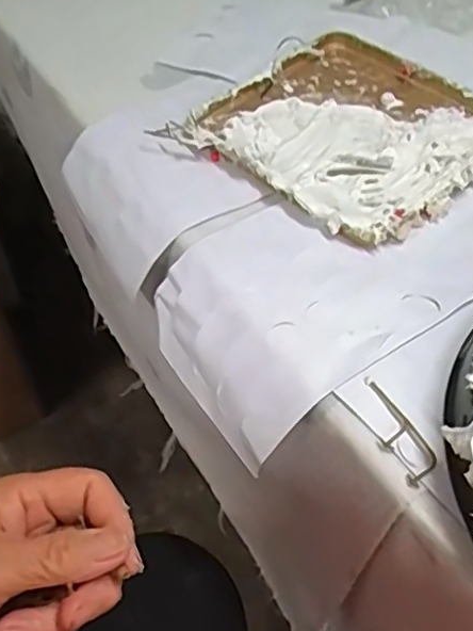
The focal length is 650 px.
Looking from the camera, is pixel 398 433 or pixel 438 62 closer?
pixel 398 433

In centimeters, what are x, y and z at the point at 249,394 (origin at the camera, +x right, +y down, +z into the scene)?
(0.8, 4.8, 39.0)

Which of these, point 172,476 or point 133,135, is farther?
point 172,476

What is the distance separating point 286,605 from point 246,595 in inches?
17.35

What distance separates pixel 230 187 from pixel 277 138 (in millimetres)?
64

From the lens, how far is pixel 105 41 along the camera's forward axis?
32.10 inches

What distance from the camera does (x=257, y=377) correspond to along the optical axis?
0.388 metres

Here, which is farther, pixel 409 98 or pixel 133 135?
pixel 409 98

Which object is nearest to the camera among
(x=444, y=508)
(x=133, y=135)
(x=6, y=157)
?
(x=444, y=508)

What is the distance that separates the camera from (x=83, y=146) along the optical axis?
513 millimetres

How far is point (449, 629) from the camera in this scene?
0.336 meters

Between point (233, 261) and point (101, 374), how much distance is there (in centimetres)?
81.5

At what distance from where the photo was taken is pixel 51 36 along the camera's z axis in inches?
30.56

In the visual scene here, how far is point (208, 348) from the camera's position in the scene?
1.365 feet

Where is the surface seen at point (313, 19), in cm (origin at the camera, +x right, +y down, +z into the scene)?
(7.2, -27.5, 62.0)

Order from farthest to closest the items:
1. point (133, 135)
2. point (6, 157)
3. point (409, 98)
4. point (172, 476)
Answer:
point (172, 476) > point (6, 157) > point (409, 98) > point (133, 135)

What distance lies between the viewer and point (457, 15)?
2.101 feet

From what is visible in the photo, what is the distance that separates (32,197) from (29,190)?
0.016 m

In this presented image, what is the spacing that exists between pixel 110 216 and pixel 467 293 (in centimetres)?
26.2

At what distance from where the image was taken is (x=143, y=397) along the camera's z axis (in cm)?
115.4

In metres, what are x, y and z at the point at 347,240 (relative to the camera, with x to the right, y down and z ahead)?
(0.075, -0.050, 0.442)

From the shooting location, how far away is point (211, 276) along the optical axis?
1.414 ft

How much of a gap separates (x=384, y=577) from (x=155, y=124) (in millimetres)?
357
